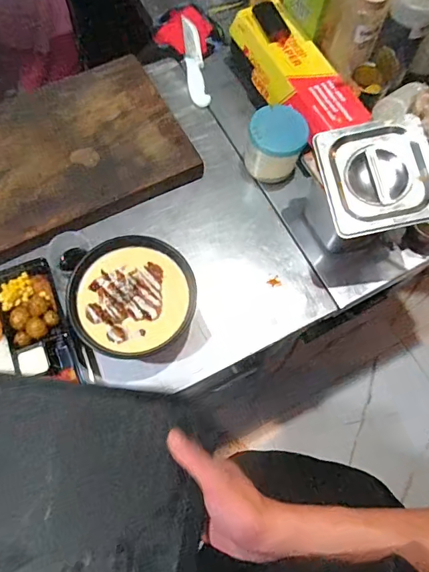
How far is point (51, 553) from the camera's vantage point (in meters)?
0.379

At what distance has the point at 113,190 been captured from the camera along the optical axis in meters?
0.768

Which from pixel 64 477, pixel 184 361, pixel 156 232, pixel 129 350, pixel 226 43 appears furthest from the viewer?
pixel 226 43

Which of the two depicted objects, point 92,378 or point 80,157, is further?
point 80,157

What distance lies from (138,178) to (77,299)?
0.256 metres

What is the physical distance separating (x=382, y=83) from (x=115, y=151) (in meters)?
0.520

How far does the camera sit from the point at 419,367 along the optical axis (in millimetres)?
1502

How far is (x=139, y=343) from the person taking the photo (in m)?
0.643

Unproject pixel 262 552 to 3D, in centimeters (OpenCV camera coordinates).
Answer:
(4.3, 23.9, 38.5)

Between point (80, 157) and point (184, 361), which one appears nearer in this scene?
point (184, 361)

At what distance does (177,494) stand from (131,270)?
1.159 ft

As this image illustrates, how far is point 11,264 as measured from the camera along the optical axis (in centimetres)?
70.8

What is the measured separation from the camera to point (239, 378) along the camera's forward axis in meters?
1.407

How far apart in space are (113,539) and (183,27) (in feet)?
3.144

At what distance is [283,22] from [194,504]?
82.5cm

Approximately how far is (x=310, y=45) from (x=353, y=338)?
96.7 cm

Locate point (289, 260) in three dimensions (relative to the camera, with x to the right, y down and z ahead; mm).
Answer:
(134, -45, 773)

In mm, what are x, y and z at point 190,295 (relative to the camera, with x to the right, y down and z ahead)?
(-37, 14, 672)

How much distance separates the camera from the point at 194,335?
71.4cm

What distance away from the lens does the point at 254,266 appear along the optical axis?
2.528ft

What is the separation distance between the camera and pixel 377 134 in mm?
656

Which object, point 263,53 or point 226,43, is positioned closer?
point 263,53

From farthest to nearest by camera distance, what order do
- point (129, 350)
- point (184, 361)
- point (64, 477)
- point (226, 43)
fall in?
point (226, 43)
point (184, 361)
point (129, 350)
point (64, 477)
